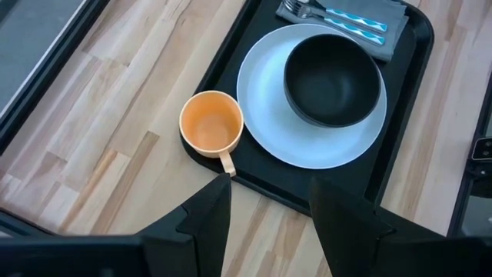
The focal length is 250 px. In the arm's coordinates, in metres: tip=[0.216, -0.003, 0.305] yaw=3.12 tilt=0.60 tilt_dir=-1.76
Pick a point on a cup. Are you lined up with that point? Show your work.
Cup: pixel (211, 124)
Going straight down, the gripper lands at: (234, 198)
Error right in the picture ≈ -0.040 m
Error up in the picture ≈ 0.117 m
Picture right, in the arm's axes = (cos(yaw), sin(yaw)) = (cos(3.12), sin(3.12)) = (-1.000, 0.022)
Picture up, in the arm's axes = (-sin(yaw), cos(yaw)) = (-0.022, -1.000)
Move = error right × picture right + error up × picture up = -0.040 × (-1.000, 0.022) + 0.117 × (-0.022, -1.000) = (0.037, -0.118) m
Goal = tip + move = (0.216, -0.003) + (0.037, -0.118) = (0.253, -0.121) m
Distance to move = √(0.037² + (-0.118)²) = 0.124 m
Lined up (within 0.02 m)? 0.124 ≥ 0.02, so no
